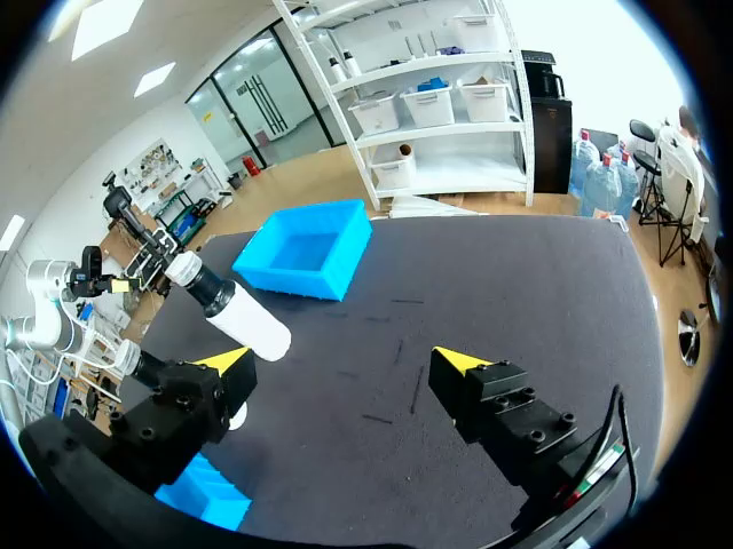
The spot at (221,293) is 6 inches above the table.
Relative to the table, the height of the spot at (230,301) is 5 inches.
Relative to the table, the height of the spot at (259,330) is 3 inches.
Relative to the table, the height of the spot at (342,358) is 0 inches.
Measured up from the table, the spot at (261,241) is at 2 inches.
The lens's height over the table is 11 inches.
